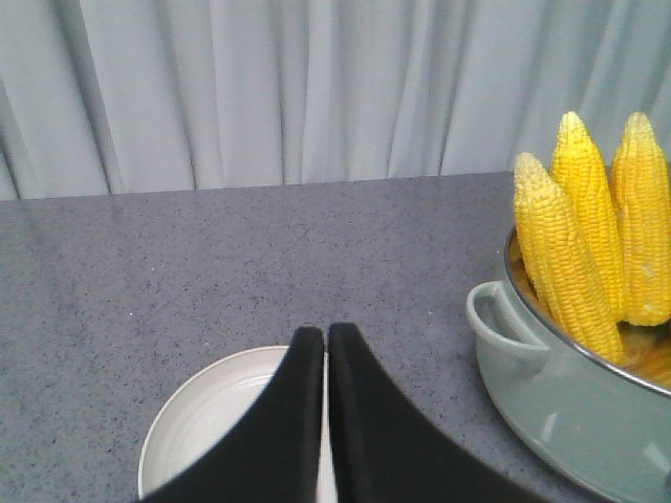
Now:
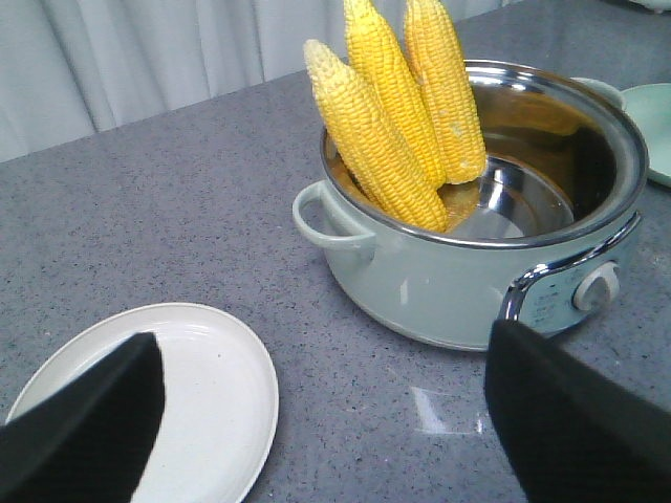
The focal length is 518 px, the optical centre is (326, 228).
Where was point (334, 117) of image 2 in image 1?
[531, 226]
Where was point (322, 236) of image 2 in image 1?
[493, 334]
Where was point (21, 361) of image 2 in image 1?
[182, 360]
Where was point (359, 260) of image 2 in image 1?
[521, 369]
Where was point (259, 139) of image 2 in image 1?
[426, 226]
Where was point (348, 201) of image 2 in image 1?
[527, 308]
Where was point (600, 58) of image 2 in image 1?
out of view
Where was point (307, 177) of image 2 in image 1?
[466, 273]
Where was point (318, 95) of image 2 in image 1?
[519, 203]
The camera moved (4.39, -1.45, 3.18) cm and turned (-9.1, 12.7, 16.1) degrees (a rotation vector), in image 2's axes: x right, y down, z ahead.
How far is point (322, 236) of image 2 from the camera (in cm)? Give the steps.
Same point in image 1: (493, 334)
Lens distortion: small
Without the rotation = (493, 334) rotated by (9.1, -12.7, -16.1) degrees = (383, 216)
Parallax in x = 383 − 322 = 61 px
Pixels from centre = 383 − 326 = 57 px
Depth = (focal length × move right − pixels from centre × move ahead) / parallax = (518 × 4.39 − 57 × 3.18) / 61 = (2274.02 − 181.26) / 61 = 2092.76 / 61 = 34.3 cm
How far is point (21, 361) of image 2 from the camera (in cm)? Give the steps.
Same point in image 1: (182, 360)
Lens distortion: small
Without the rotation = (182, 360) rotated by (9.1, -12.7, -16.1) degrees = (91, 336)
Parallax in x = 91 − 21 = 70 px
Pixels from centre = 91 − 326 = -235 px
Depth = (focal length × move right − pixels from centre × move ahead) / parallax = (518 × 4.39 − (-235) × 3.18) / 70 = (2274.02 − (-747.3)) / 70 = 3021.32 / 70 = 43.2 cm
